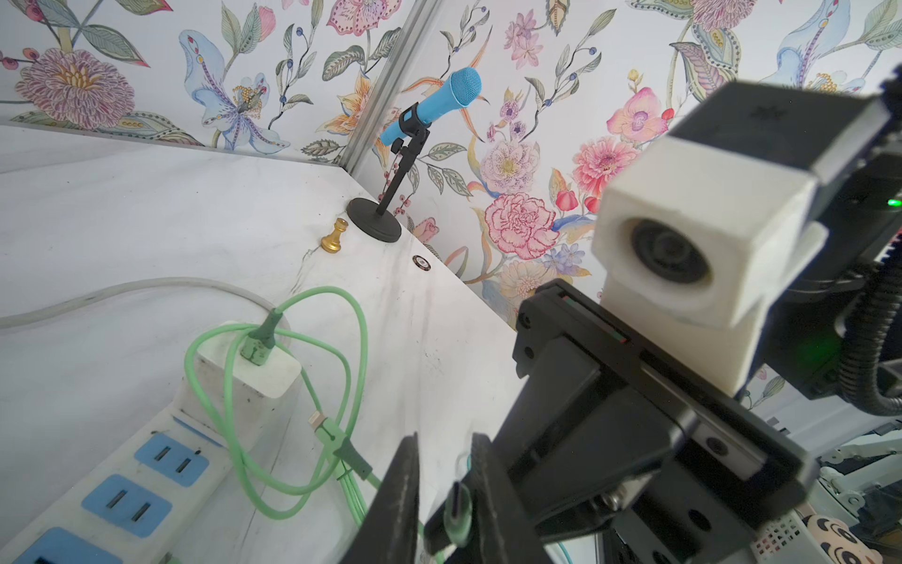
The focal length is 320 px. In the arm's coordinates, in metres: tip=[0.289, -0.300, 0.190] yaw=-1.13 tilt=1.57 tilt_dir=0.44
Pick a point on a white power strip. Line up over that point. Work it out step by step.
White power strip: pixel (120, 518)
Going straight down, the gripper lands at: (447, 454)
Offset right in the picture ≈ -0.086 m
Offset up in the picture ≈ 0.024 m (as if seen from straight overhead; perspective puts the point's pixel below the landing spot)
Picture right, in the arm's axes = (cos(yaw), sin(yaw)) = (cos(-1.13), sin(-1.13)) = (0.427, -0.904)
Picture up, in the arm's axes = (-sin(yaw), cos(yaw)) = (0.904, 0.427)
Move = offset right * picture right + offset up * picture up = -0.086 * (0.427, -0.904) + 0.024 * (0.904, 0.427) = (-0.015, 0.088) m
Target = tip + move = (0.289, -0.300) + (-0.015, 0.088) = (0.274, -0.212) m
Distance to move = sqrt((-0.015)^2 + 0.088^2) = 0.089 m
Lined up to begin with (within 0.02 m)? 0.089 >= 0.02, so no
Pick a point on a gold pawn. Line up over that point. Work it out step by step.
Gold pawn: pixel (330, 243)
Going straight down, the gripper lands at: (447, 454)
Offset right in the picture ≈ -0.093 m
Offset up in the picture ≈ 0.365 m
Picture right, in the arm's axes = (cos(yaw), sin(yaw)) = (cos(-1.13), sin(-1.13)) = (0.427, -0.904)
Picture up, in the arm's axes = (-sin(yaw), cos(yaw)) = (0.904, 0.427)
Move = offset right * picture right + offset up * picture up = -0.093 * (0.427, -0.904) + 0.365 * (0.904, 0.427) = (0.290, 0.240) m
Target = tip + move = (0.289, -0.300) + (0.290, 0.240) = (0.579, -0.060) m
Distance to move = sqrt(0.290^2 + 0.240^2) = 0.376 m
Lined up to begin with (within 0.02 m)? 0.376 >= 0.02, so no
